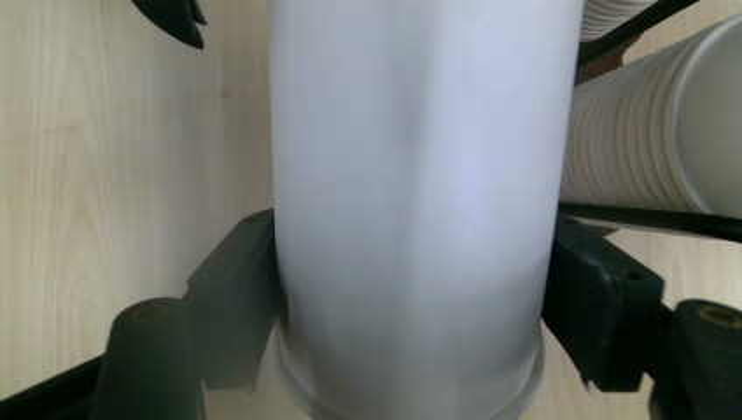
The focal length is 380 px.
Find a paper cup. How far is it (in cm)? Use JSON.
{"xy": [412, 175], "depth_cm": 6.3}
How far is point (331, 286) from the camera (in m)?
0.072
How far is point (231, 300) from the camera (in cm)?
6.8
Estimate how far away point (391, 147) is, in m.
0.062
